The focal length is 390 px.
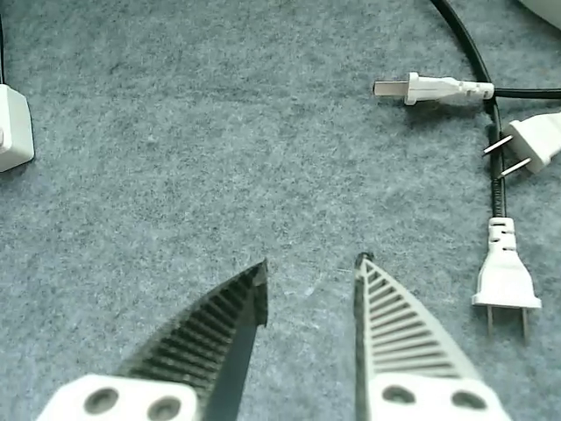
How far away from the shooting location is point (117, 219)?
0.226 m

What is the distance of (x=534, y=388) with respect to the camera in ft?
0.521

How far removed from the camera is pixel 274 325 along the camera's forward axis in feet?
0.621

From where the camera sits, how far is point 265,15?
0.762ft

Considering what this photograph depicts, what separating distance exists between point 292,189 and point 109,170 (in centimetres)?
11.3

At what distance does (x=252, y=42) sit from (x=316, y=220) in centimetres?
11.3

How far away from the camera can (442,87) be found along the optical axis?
0.590 ft

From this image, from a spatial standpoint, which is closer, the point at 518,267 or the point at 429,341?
the point at 429,341

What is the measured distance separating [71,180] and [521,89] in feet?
0.817

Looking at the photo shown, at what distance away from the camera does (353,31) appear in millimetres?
215

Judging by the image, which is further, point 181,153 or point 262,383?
point 181,153

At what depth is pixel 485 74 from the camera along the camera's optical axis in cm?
18.8

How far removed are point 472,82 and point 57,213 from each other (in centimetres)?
23.6

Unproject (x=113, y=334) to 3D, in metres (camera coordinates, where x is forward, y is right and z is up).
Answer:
(0.211, -0.089, -0.066)

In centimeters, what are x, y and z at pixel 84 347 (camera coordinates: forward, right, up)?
(21.3, -10.5, -7.4)

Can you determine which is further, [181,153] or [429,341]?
[181,153]

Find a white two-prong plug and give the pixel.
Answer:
(504, 279)

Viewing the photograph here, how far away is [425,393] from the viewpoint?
0.074m
